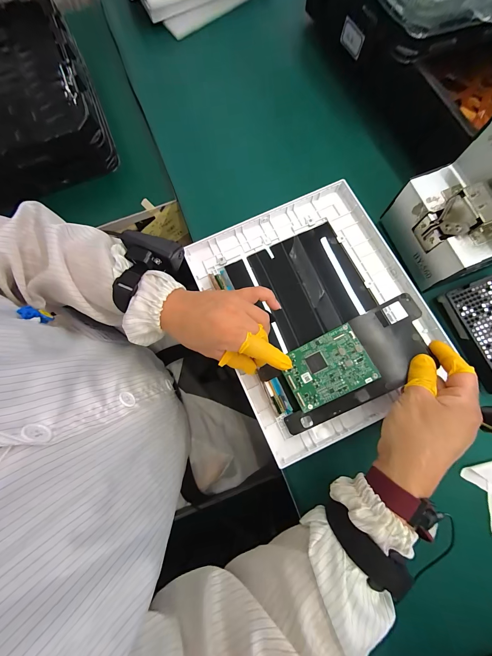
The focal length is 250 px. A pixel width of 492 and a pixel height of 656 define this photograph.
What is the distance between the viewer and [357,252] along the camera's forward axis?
0.351 metres

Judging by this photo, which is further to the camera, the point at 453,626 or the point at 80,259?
the point at 453,626

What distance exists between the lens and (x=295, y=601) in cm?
19.6

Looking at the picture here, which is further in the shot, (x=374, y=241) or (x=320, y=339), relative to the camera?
(x=374, y=241)

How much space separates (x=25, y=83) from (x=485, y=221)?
0.693m

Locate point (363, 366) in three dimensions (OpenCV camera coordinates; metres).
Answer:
(0.131, 0.043, 0.282)

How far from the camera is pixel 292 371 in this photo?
300mm

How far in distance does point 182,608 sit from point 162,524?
75 mm

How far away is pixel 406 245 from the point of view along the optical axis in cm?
33.7

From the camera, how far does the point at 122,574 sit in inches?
7.59

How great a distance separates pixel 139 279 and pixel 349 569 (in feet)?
1.074

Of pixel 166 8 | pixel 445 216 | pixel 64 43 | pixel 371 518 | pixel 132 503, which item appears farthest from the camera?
pixel 166 8

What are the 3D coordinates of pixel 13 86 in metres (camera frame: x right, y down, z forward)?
(-0.389, -0.403, 0.421)

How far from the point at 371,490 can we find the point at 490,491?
20.1 centimetres

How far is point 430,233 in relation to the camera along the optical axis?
0.298m

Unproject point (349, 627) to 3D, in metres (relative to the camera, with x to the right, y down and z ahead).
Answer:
(0.076, 0.221, 0.186)

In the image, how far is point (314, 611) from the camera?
193 mm

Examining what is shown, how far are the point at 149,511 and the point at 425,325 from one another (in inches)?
14.87

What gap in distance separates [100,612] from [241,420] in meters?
0.336

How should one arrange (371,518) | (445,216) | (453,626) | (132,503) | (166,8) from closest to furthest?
1. (371,518)
2. (132,503)
3. (445,216)
4. (453,626)
5. (166,8)

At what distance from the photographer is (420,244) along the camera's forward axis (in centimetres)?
31.5

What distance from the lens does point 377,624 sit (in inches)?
7.50

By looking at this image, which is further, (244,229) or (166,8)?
(166,8)
